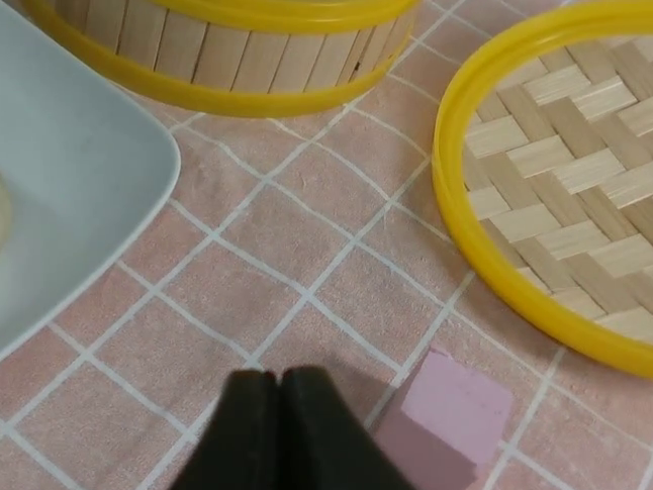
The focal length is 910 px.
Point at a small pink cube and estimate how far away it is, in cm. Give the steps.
Pixel: (441, 429)
Opposite edges: (398, 392), (489, 462)
Size in the image = sqrt((489 - 398)^2 + (462 - 392)^2) = 115 px
Actual size: about 3.7 cm
Distance from the camera = focal length * actual size / size in the image = 910 * 3.7 / 115 = 29.3 cm
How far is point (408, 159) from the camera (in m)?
0.445
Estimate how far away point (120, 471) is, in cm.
30.9
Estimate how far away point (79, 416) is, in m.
0.319
